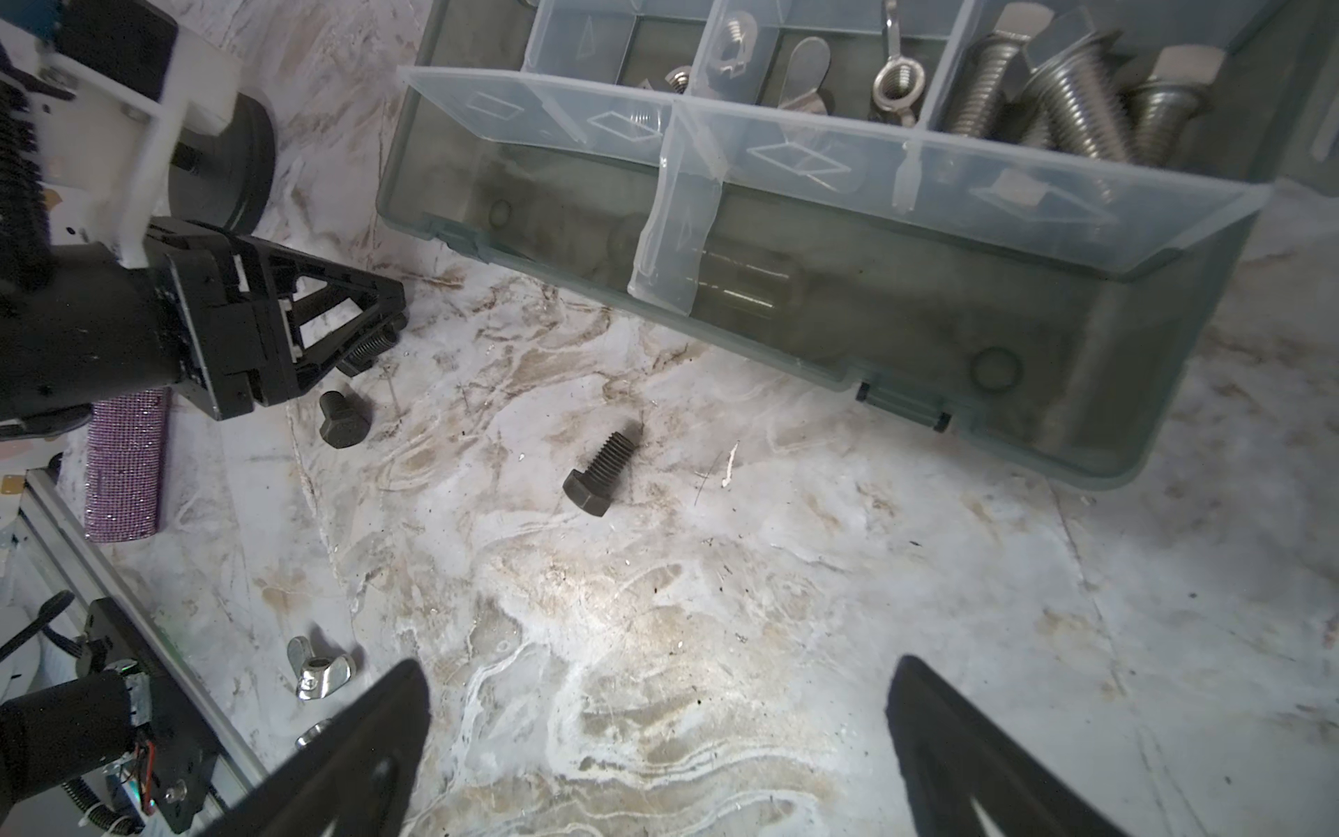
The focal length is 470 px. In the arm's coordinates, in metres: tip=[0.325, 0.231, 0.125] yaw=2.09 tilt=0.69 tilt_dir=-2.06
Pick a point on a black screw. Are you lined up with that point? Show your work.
Black screw: at (588, 489)
Going straight down, the gripper lands at: (765, 576)
Error right in the picture ~ -0.073 m
Error up in the picture ~ 0.032 m
Picture right, in the arm's axes = (cos(yaw), sin(yaw)) = (cos(2.09), sin(2.09)) = (-0.496, 0.868)
Picture up, in the arm's axes = (-sin(yaw), cos(yaw)) = (-0.868, -0.496)
Move = error right * picture right + error up * picture up = -0.073 * (-0.496, 0.868) + 0.032 * (-0.868, -0.496) = (0.008, -0.079) m
Goal = tip + move = (0.325, 0.231) + (0.008, -0.079) = (0.333, 0.152) m
Distance to move = sqrt(0.008**2 + (-0.079)**2) = 0.079 m
Lined up (within 0.02 m)? 0.079 >= 0.02, so no
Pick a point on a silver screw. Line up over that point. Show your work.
Silver screw: at (1071, 82)
Going straight down, the gripper lands at: (765, 576)
Error right in the picture ~ 0.096 m
Error up in the picture ~ 0.144 m
Picture right, in the arm's axes = (cos(yaw), sin(yaw)) = (cos(2.09), sin(2.09)) = (-0.496, 0.868)
Picture up, in the arm's axes = (-sin(yaw), cos(yaw)) = (-0.868, -0.496)
Move = error right * picture right + error up * picture up = 0.096 * (-0.496, 0.868) + 0.144 * (-0.868, -0.496) = (-0.173, 0.012) m
Goal = tip + move = (0.325, 0.231) + (-0.173, 0.012) = (0.152, 0.243) m
Distance to move = sqrt((-0.173)**2 + 0.012**2) = 0.173 m
Lined up already (within 0.02 m)? 0.173 >= 0.02, so no
